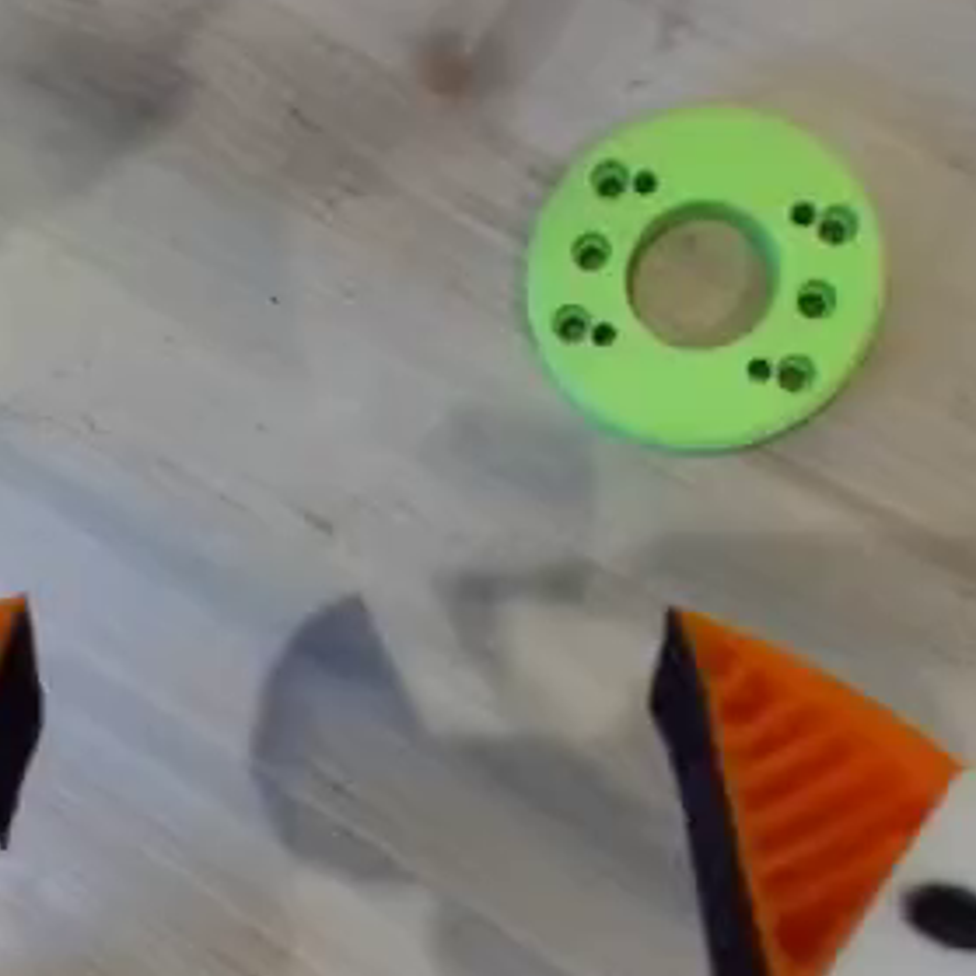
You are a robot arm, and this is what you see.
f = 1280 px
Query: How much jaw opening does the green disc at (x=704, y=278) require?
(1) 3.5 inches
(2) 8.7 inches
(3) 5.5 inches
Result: (1)
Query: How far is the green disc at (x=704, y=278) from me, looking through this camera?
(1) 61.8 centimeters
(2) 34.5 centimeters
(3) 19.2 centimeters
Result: (2)
